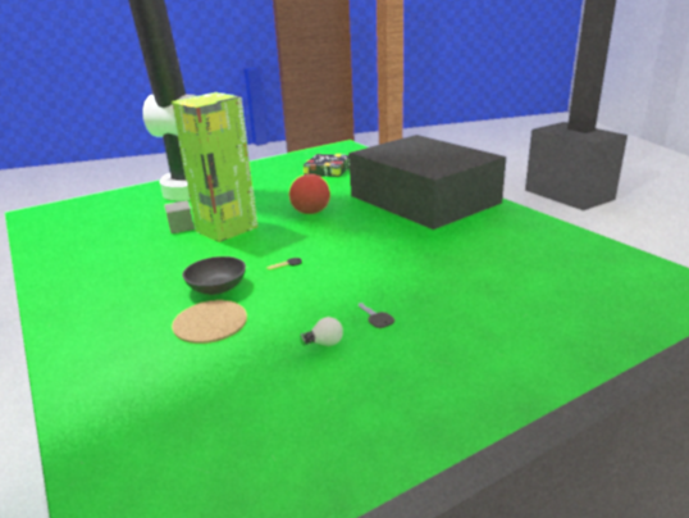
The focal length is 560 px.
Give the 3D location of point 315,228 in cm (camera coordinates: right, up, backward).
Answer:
(-4.6, 4.8, -89.7)

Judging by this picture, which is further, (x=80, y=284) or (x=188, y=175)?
(x=188, y=175)

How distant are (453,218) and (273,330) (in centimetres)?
38.5

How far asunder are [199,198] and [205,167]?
2.54 inches

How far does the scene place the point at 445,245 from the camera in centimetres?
82.0

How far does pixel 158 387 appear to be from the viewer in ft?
1.826

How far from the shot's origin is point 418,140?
1.032 m

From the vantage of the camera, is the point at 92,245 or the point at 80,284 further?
the point at 92,245

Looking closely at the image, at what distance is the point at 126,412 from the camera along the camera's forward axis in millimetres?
526

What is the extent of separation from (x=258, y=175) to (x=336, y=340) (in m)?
0.647

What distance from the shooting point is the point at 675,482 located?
42.4 cm

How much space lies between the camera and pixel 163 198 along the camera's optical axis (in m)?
1.063

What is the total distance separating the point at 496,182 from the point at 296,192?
328 millimetres

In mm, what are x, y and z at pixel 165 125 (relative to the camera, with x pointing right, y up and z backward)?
(-316, 236, -987)

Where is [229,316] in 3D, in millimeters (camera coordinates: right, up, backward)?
(-137, -68, -665)

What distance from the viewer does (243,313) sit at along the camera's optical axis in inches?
26.32

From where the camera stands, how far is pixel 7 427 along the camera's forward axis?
1482mm

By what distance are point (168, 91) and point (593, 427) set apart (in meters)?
0.874

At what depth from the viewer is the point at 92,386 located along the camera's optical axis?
0.563 m

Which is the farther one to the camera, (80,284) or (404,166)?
(404,166)

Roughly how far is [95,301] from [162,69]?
17.24 inches
